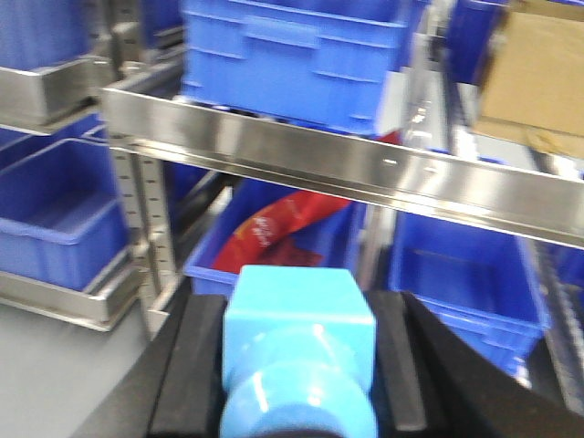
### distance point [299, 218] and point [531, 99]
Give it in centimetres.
68.8cm

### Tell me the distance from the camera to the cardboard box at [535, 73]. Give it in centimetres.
67.8cm

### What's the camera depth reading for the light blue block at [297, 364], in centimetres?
8.5cm

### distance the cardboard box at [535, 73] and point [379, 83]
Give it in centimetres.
22.8cm

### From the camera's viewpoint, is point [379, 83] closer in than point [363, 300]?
No

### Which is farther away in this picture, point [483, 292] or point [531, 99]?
Point [483, 292]

